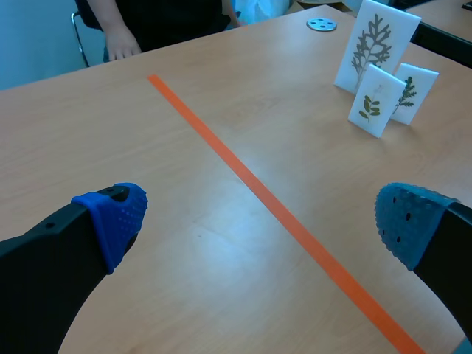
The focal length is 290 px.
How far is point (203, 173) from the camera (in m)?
0.403
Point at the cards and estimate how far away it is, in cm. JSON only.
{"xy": [375, 103], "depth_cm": 44.2}
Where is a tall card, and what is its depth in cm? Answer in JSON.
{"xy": [376, 44], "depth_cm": 47.3}
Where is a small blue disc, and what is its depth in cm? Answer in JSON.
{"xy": [322, 24], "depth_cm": 73.7}
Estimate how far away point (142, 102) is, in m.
0.502
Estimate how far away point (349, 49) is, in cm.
50.8
